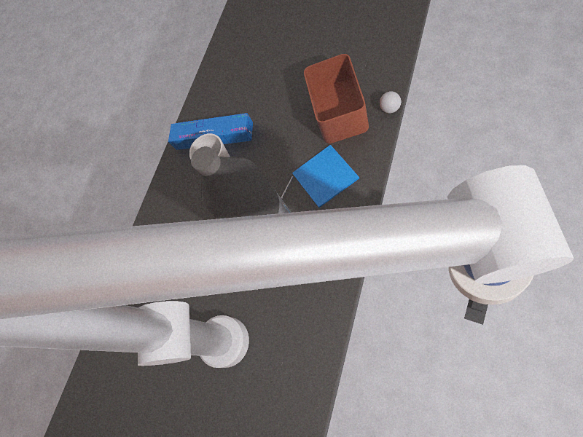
measured depth of the surface at column 81, row 313 (cm)	35
estimated depth of the bin at column 337, row 98 (cm)	80
distance to the surface at column 570, row 314 minus distance to the box at column 218, row 126 (cm)	33
the tile at column 325, row 175 depth (from camera) (cm)	74
the ball at column 390, row 102 depth (cm)	72
range to the surface at column 575, row 161 (cm)	129
the surface at column 431, row 14 depth (cm)	165
the surface at column 171, row 134 distance to camera (cm)	84
